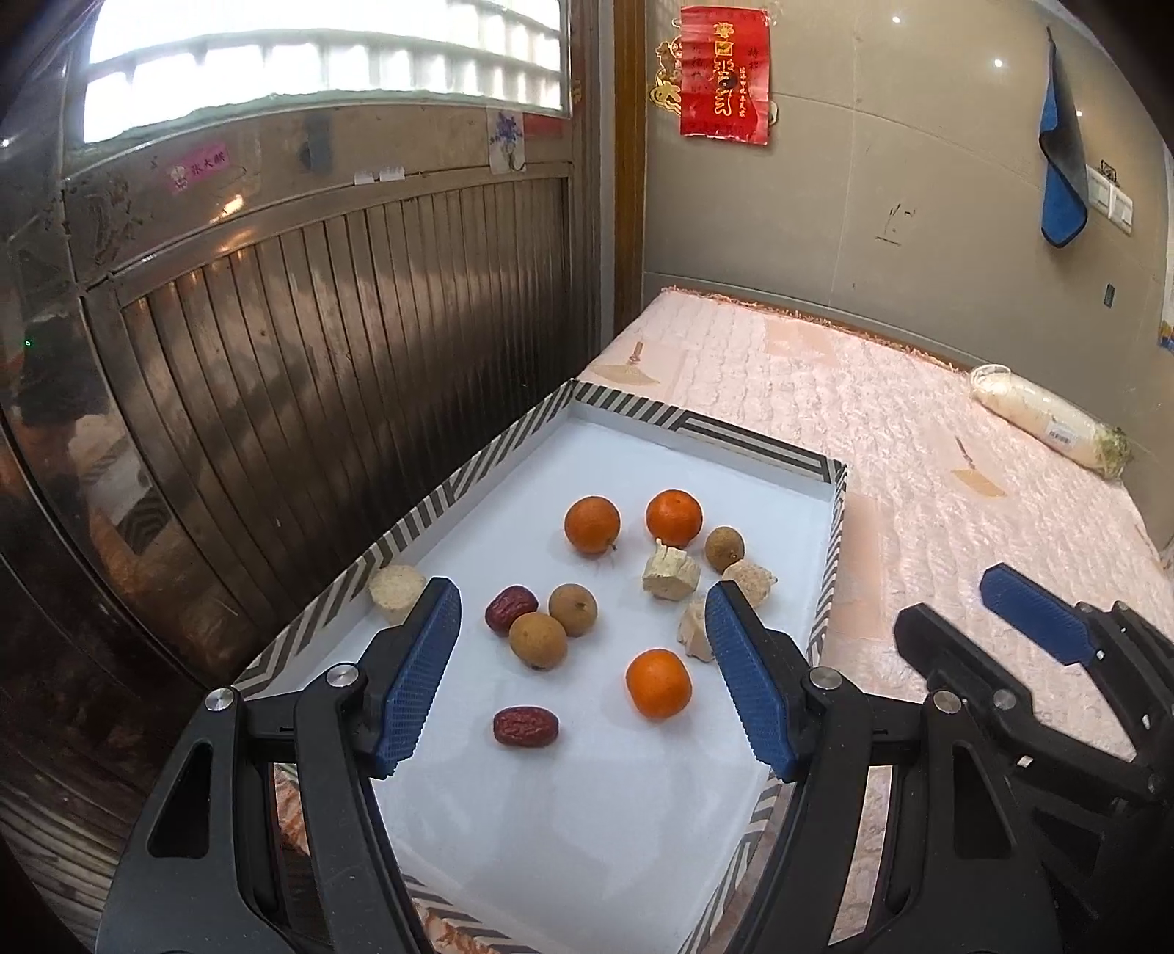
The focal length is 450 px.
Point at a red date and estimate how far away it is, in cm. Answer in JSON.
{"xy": [527, 726], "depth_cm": 17.0}
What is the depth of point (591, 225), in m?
0.68
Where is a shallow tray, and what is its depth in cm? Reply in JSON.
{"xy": [605, 839], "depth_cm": 14.4}
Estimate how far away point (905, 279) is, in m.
0.61
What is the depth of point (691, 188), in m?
0.69
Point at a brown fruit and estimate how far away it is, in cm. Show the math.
Pixel: (536, 634)
Edges: (517, 618), (561, 662)
Span in the image = √((561 − 517)² + (662 − 618)²) = 62 px
Physical span ≈ 2.9 cm
Depth = focal length × physical span ÷ span in the image = 450 × 2.9 ÷ 62 = 21.0 cm
